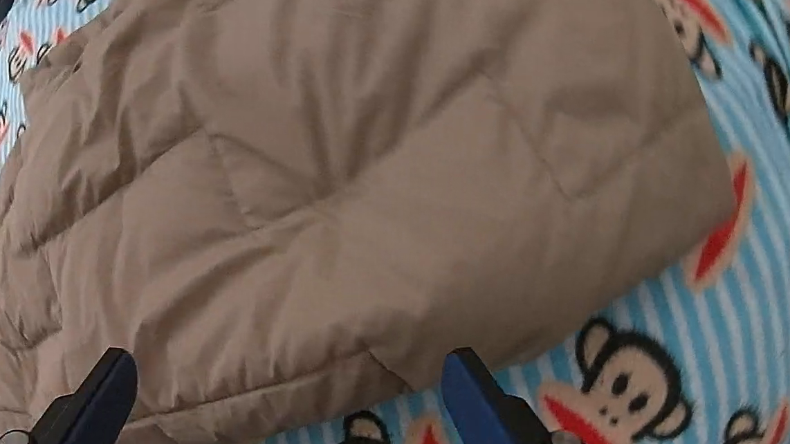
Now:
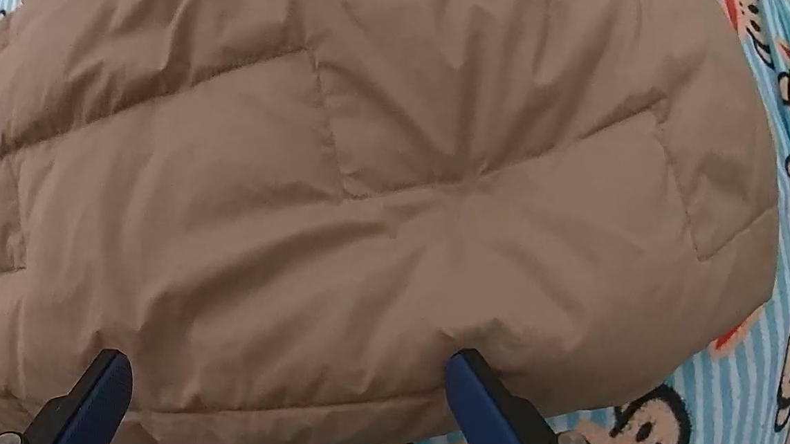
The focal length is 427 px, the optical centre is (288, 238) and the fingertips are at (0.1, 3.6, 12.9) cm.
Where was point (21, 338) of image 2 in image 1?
[69, 376]
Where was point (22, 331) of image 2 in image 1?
[68, 371]
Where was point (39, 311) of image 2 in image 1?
[74, 354]
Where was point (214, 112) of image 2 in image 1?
[155, 190]
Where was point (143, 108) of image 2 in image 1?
[115, 197]
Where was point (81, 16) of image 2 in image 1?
[62, 136]
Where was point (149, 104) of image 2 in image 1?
[118, 193]
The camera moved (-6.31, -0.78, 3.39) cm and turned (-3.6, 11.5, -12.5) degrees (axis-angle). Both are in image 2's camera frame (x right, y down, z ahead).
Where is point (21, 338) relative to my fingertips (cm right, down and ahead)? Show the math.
In image 1: (69, 376)
Lens distortion: too large to triangulate
Estimated depth ~ 13.8 cm
Right of the camera ~ -10.3 cm
Down from the camera ~ 3.9 cm
Offset = (right, down, depth) - fingertips = (-10.3, 3.9, 13.8) - (0.1, 3.6, 12.9) = (-10.4, 0.3, 0.9) cm
Is that point where the fingertips would close? no
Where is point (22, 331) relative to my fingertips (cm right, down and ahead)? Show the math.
In image 1: (68, 371)
Lens distortion: too large to triangulate
Estimated depth ~ 13.8 cm
Right of the camera ~ -10.2 cm
Down from the camera ~ 3.6 cm
Offset = (right, down, depth) - fingertips = (-10.2, 3.6, 13.8) - (0.1, 3.6, 12.9) = (-10.3, 0.0, 0.9) cm
Is that point where the fingertips would close? no
